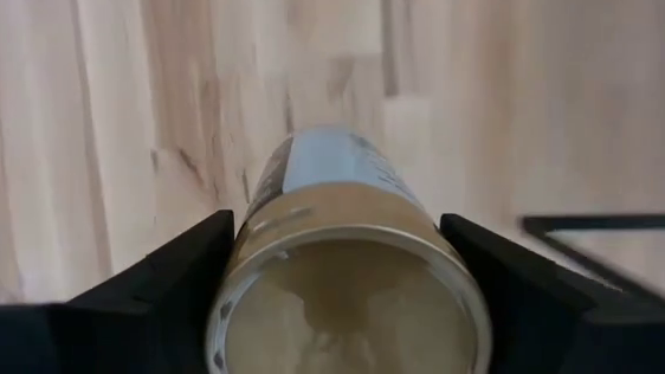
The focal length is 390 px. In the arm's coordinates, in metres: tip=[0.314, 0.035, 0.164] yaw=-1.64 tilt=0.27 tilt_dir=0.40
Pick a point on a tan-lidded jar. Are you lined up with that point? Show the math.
Tan-lidded jar: at (343, 262)
Where the gripper would land: (340, 229)
Error right in the picture ≈ 0.002 m
Error up in the picture ≈ 0.003 m
Picture right, in the arm's axes = (cos(yaw), sin(yaw)) = (cos(-1.64), sin(-1.64)) = (-0.069, -0.998)
Picture up, in the arm's axes = (-sin(yaw), cos(yaw)) = (0.998, -0.069)
Move = error right × picture right + error up × picture up = 0.002 × (-0.069, -0.998) + 0.003 × (0.998, -0.069) = (0.003, -0.002) m
New position = tip + move = (0.314, 0.035) + (0.003, -0.002) = (0.317, 0.033) m
Distance to move = √(0.003² + (-0.002)²) = 0.004 m
Lined up (within 0.02 m)? 0.004 < 0.02, so yes
